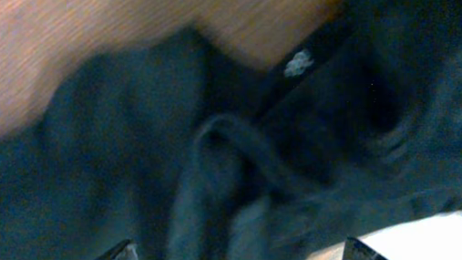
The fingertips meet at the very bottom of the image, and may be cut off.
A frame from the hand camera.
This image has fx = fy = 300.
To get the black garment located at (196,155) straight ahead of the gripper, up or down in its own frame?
Go down.
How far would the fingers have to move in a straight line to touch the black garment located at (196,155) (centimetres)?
I estimate 11.8 centimetres.
